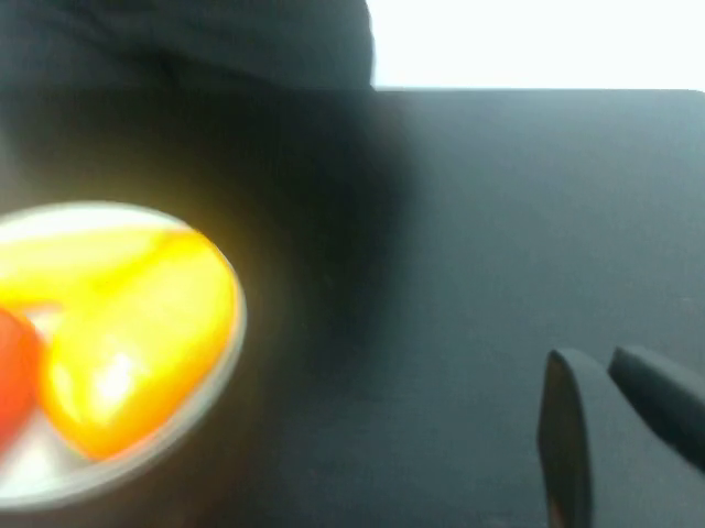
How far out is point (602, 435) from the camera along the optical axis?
0.09 meters

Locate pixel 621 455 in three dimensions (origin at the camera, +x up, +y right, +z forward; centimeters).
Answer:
(-2.1, 3.2, 8.1)

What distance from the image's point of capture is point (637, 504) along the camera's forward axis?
0.07 m

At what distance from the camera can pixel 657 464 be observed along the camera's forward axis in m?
0.08

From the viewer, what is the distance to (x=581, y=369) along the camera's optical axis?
106mm

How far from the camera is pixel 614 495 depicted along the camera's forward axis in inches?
2.82

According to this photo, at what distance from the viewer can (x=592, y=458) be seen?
8.3 cm

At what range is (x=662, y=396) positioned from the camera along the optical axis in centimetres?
9.7

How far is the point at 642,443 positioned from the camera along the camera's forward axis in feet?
0.28
